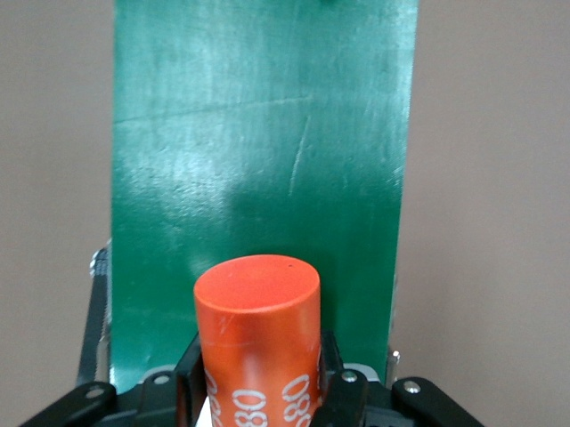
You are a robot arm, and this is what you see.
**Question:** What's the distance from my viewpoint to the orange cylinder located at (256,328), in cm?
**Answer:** Approximately 10.8 cm.

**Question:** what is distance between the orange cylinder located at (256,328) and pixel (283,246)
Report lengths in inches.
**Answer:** Approximately 2.8 in.

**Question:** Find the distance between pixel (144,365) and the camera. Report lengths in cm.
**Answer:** Roughly 18.4 cm from the viewpoint.

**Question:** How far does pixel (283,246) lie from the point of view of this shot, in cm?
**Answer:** About 17.5 cm from the camera.

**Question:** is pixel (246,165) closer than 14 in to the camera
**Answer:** Yes

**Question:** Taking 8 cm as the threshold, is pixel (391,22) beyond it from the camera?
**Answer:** Yes

